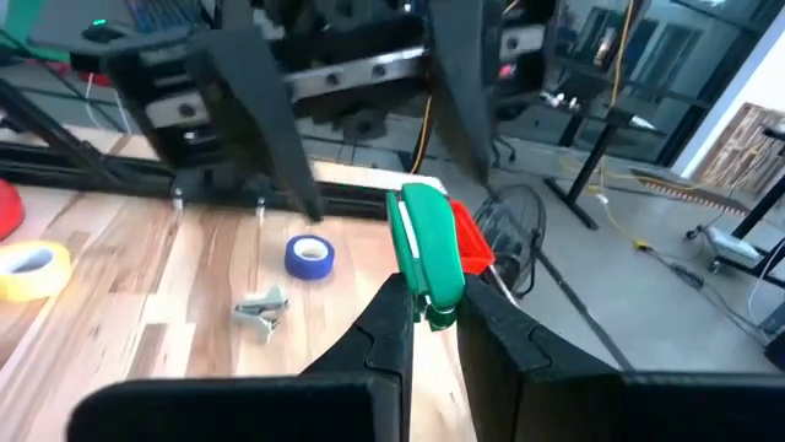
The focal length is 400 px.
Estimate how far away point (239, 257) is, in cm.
49.6
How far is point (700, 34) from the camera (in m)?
4.390
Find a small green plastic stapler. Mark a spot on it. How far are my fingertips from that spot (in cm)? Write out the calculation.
Where the fingertips would meet: at (437, 288), depth ≈ 10.9 cm
Small green plastic stapler: at (428, 252), depth ≈ 10.1 cm
Ahead = object depth − fingertip depth = 10.1 − 10.9 = -0.8 cm
Right of the fingertips ≈ -0.3 cm
Down from the fingertips ≈ -1.1 cm
Straight-line distance = √(ahead² + right² + down²) = √((-0.8)² + (-0.3)² + (-1.1)²) = 1.4 cm
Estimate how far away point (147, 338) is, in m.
0.371
